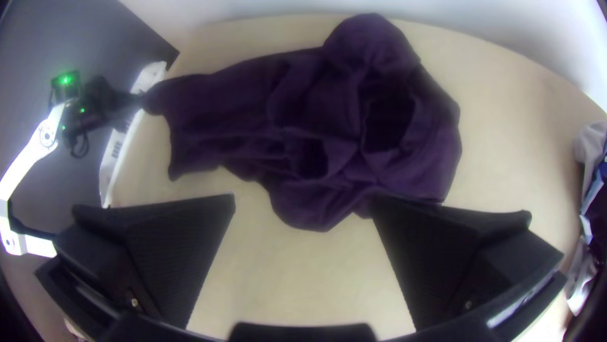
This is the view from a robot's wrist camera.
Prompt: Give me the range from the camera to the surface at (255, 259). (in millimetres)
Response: About 249mm

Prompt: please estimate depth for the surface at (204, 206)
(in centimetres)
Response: About 7.7cm

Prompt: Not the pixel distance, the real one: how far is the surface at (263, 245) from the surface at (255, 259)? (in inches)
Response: About 0.9in

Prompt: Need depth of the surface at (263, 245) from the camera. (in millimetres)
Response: About 252mm

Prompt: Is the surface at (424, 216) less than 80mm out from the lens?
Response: Yes

